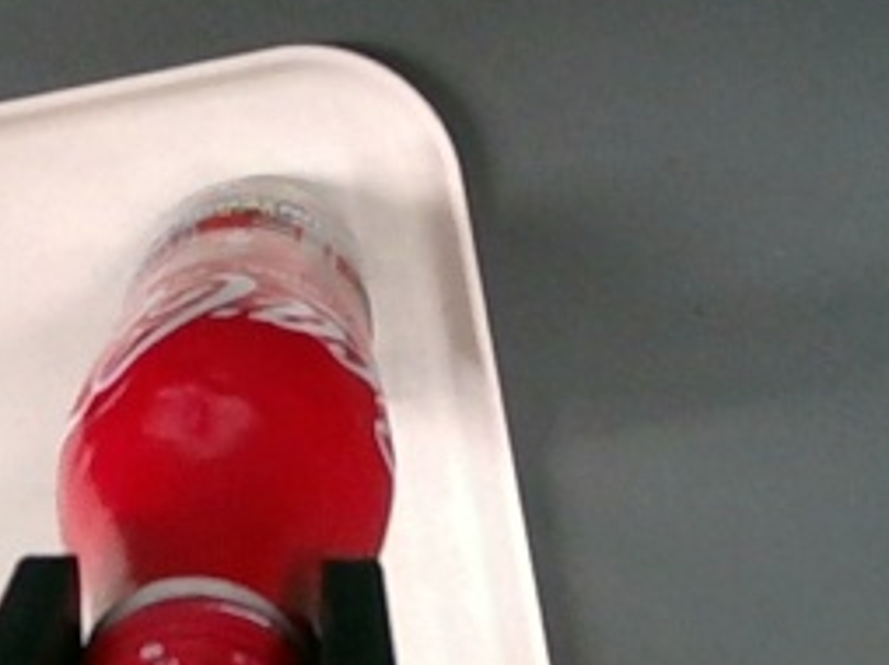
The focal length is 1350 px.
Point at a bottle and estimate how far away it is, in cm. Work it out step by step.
Location: (229, 467)
Endpoints: (69, 548), (374, 554)
Apparent size = √((374 - 69)² + (554 - 548)²) = 305 px
Physical size ≈ 3.6 cm
Distance from the camera = focal length × physical size / apparent size = 1350 × 3.6 / 305 = 15.9 cm
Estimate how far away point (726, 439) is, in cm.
30.2
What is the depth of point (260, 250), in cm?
23.0
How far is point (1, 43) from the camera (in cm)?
30.3
